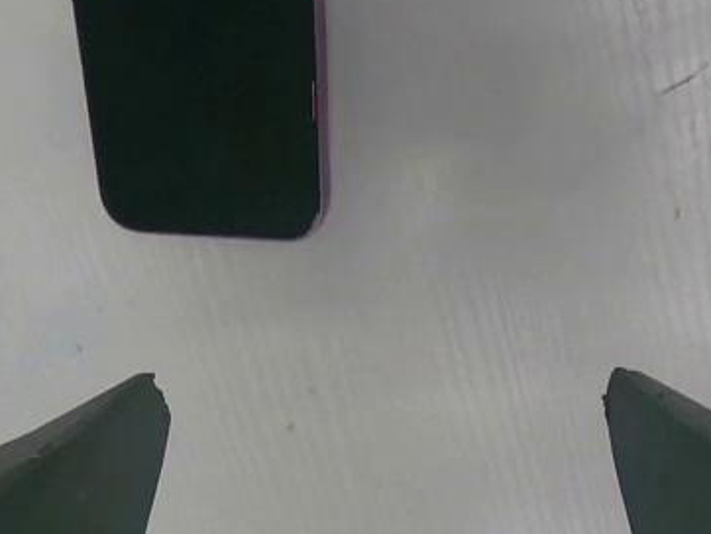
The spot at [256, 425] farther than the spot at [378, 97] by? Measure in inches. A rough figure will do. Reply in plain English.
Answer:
It's 2 inches deeper.
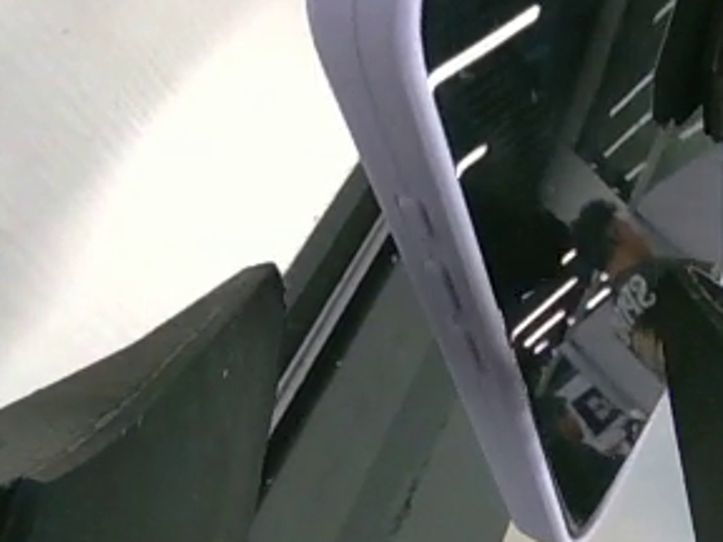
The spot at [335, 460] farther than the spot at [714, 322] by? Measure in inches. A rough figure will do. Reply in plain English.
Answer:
It's 9 inches deeper.
